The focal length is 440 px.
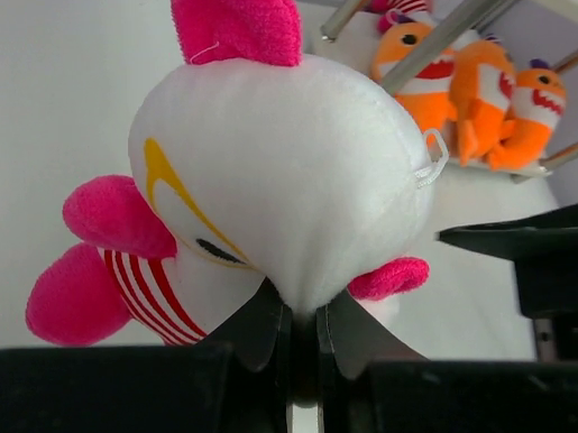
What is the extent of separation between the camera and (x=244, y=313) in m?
0.096

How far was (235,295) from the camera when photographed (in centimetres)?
14.0

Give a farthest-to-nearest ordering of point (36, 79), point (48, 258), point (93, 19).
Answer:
1. point (93, 19)
2. point (36, 79)
3. point (48, 258)

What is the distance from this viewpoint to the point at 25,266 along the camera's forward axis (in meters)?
0.422

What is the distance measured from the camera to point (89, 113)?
1.654 ft

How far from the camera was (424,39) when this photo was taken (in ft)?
1.491

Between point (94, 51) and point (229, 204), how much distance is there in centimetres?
51.1

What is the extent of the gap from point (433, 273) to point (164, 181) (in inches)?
23.98

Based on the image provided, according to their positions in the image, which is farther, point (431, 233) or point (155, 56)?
point (431, 233)

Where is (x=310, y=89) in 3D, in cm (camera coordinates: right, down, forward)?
(0.6, -3.4, 11.6)

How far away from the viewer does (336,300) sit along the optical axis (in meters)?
0.103

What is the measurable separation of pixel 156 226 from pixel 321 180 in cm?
7.3

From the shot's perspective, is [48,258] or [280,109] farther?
[48,258]

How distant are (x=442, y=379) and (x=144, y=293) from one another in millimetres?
158

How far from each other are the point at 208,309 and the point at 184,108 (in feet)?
0.225

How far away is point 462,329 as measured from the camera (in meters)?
0.658

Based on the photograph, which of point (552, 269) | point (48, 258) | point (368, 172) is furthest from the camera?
point (48, 258)

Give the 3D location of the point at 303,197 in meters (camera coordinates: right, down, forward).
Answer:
(0.004, -0.005, 0.110)

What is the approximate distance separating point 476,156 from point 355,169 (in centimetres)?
62.8

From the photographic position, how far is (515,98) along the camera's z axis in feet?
2.386

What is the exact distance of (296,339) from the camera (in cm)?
9.9

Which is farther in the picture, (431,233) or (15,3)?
(431,233)

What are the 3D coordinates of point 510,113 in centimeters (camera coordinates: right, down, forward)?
(37.9, -17.6, 73.6)
